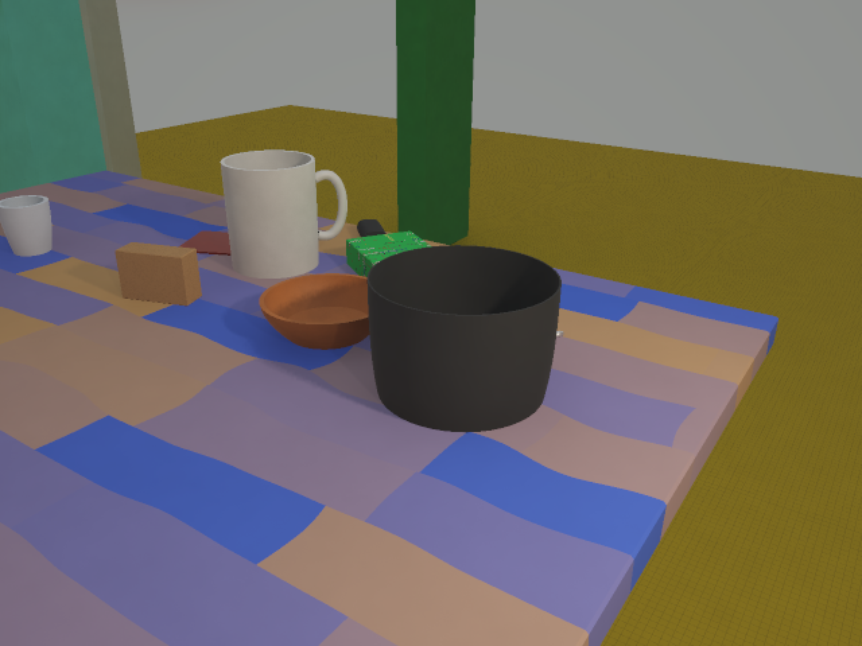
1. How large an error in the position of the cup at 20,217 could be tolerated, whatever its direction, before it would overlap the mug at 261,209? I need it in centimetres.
around 20.6 cm
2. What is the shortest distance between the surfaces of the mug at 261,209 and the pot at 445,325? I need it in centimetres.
around 21.1 cm
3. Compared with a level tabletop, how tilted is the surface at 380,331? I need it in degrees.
around 89°
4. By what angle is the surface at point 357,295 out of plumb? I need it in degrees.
around 33°
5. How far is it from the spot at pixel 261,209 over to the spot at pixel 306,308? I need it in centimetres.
around 12.5 cm
